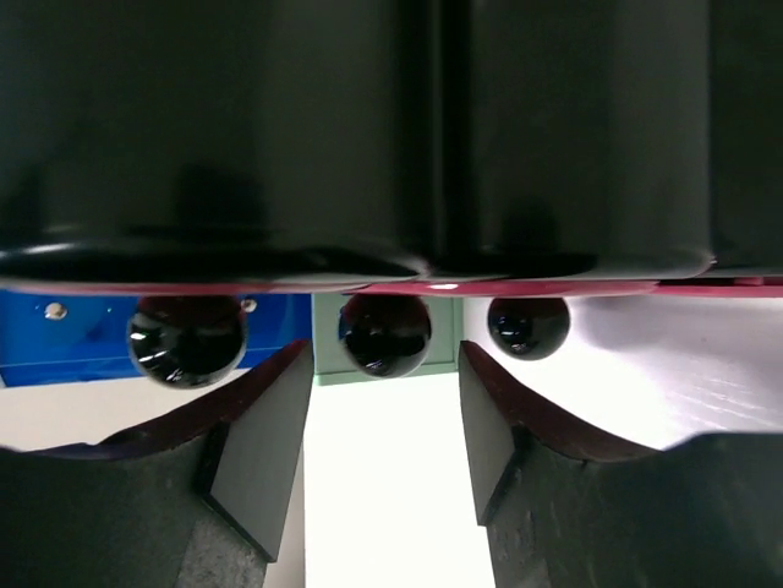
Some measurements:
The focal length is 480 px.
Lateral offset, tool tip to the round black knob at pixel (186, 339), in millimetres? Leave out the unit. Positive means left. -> 48
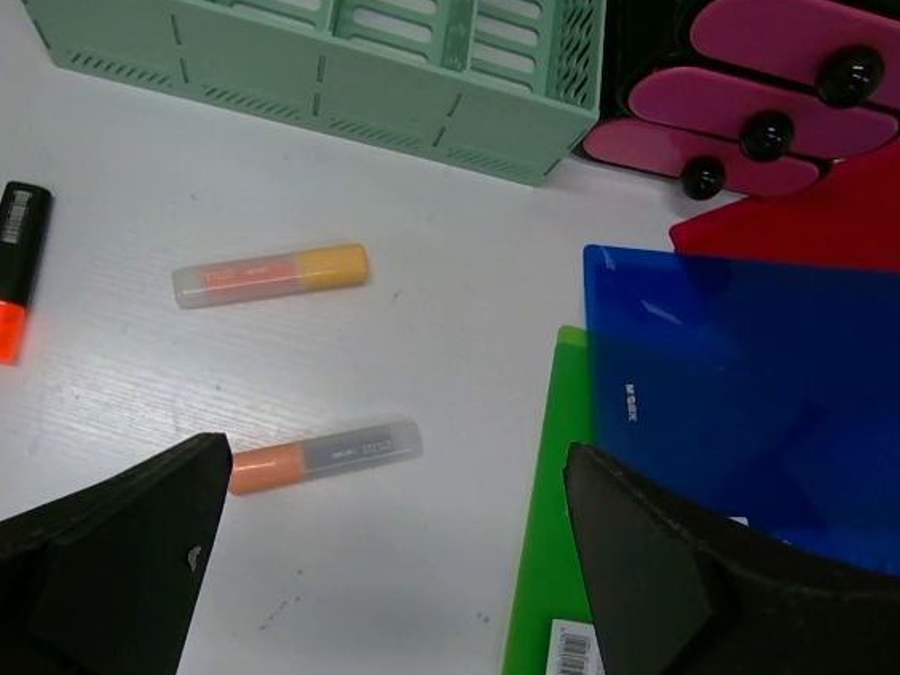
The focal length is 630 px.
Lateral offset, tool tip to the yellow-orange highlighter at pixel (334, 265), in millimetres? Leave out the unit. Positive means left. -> 48
